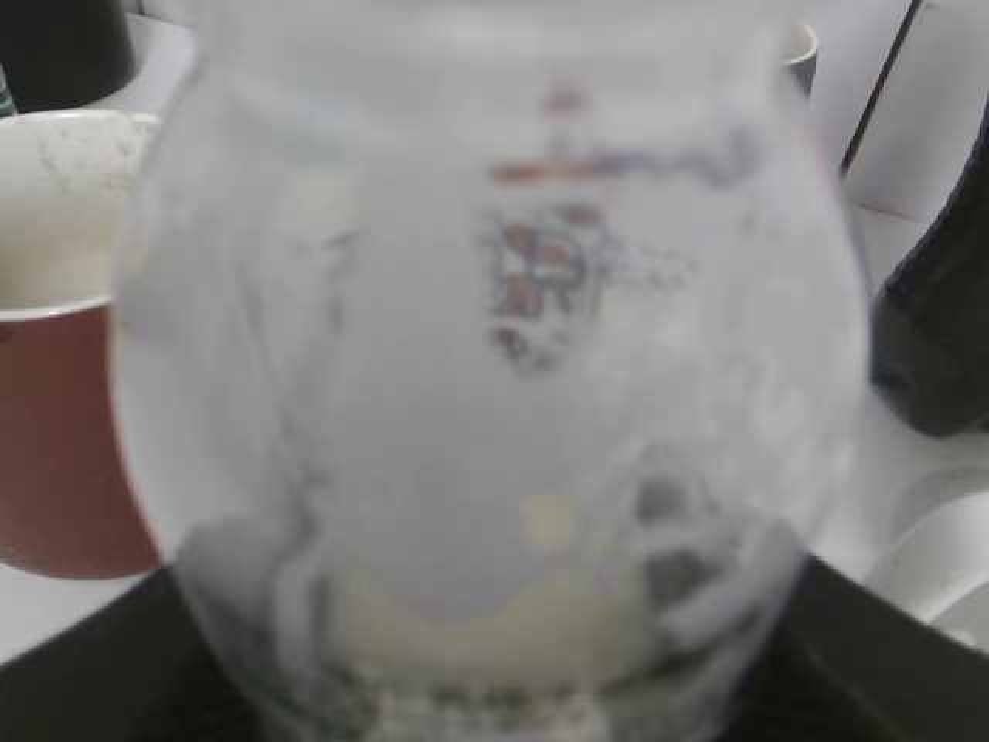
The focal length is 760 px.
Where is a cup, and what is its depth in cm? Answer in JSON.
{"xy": [70, 521], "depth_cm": 15.8}
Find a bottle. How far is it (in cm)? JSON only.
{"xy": [932, 305], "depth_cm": 22.5}
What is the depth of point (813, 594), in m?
0.077
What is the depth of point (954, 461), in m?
0.235
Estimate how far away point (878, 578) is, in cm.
14.8
